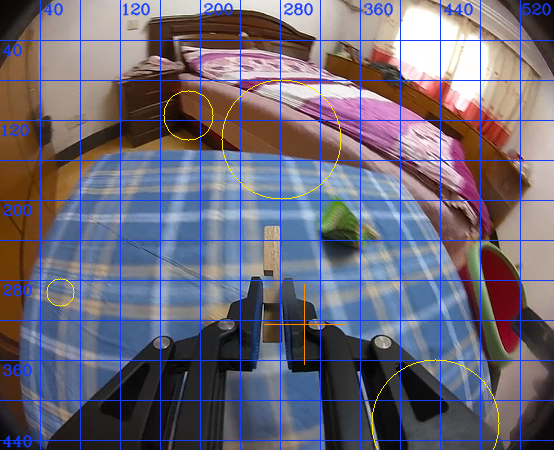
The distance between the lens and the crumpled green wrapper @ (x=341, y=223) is 9.3 inches.
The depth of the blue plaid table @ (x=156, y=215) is 8.1 inches.
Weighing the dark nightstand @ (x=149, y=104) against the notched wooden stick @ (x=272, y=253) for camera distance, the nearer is the notched wooden stick.
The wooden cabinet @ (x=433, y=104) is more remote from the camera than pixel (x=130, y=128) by 27.9 inches.
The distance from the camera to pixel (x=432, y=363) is 5.6 inches.
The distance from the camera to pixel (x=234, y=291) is 6.7 inches.
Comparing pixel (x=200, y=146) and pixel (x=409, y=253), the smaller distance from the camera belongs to pixel (x=409, y=253).
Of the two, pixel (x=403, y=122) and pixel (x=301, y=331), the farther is pixel (x=403, y=122).
